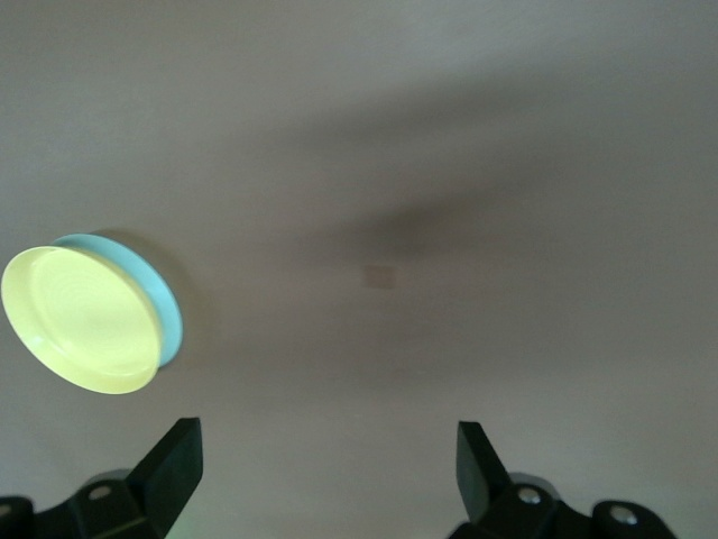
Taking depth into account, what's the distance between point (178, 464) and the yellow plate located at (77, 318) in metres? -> 0.446 meters.
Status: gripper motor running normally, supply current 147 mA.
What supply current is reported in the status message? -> The reported supply current is 147 mA.
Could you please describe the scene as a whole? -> A yellow round dish rests partly over a light blue one at the left of a plain greyish surface. Two black gripper fingers reach in from the bottom edge, and soft shadows fall across the surface. A faint brownish square mark is visible near the centre.
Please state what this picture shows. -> The picture shows a pale yellow round dish overlapping a light blue one on a plain surface, with two black gripper fingers at the lower edge.
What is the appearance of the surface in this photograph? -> The surface is plain, smooth and greyish, with soft shadows across it.
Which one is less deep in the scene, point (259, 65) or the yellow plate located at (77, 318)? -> Point (259, 65).
